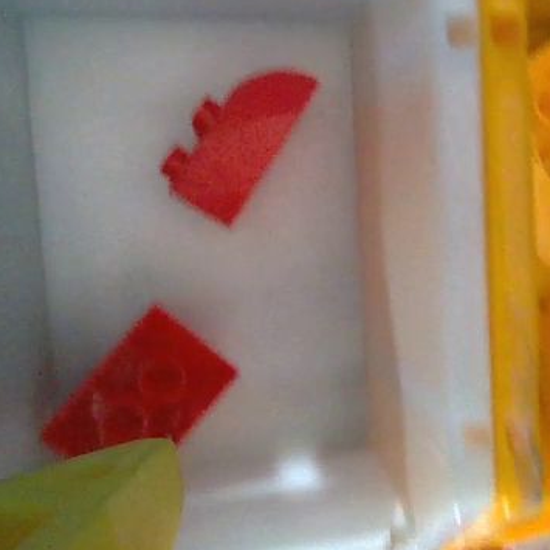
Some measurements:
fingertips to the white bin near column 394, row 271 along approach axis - 79 mm
